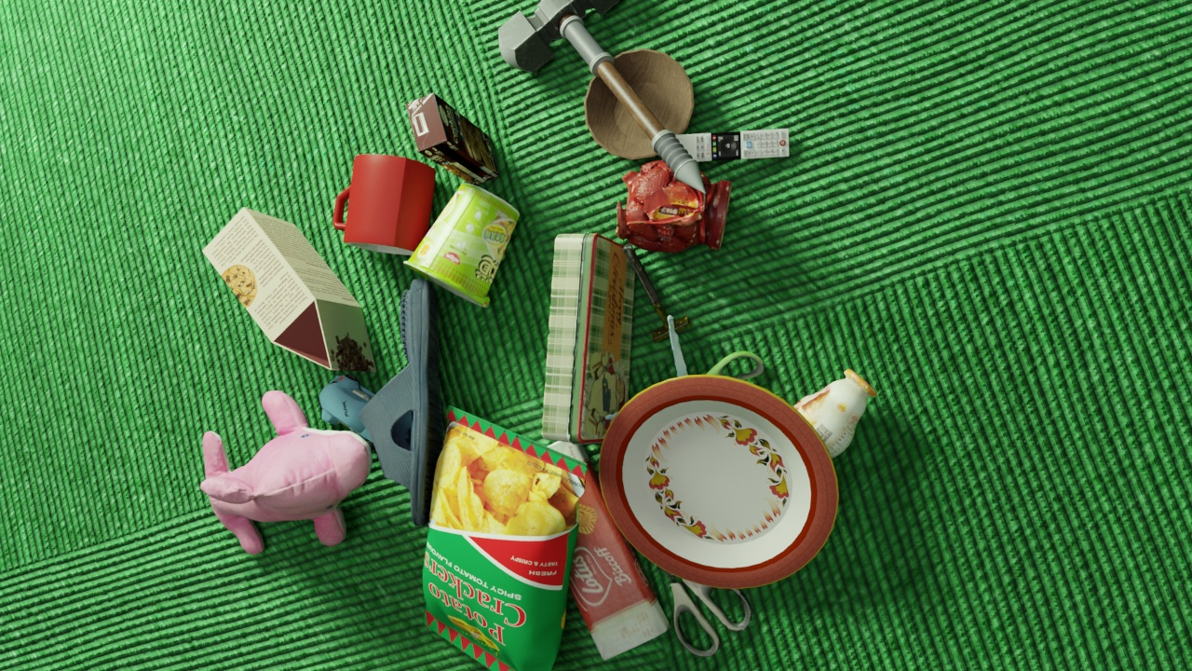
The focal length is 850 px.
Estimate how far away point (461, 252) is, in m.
0.867
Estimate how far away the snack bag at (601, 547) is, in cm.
88.5
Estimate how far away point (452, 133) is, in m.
0.879
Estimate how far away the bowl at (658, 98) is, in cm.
90.3
